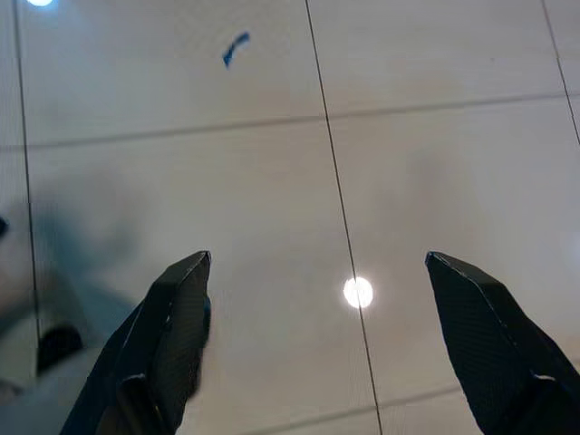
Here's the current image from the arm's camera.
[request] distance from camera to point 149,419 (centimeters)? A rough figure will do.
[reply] 7
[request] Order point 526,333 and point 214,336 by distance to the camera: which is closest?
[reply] point 526,333
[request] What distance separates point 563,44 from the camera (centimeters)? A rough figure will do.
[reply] 86
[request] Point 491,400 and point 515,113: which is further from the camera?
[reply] point 515,113
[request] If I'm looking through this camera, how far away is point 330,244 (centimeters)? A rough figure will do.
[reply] 69
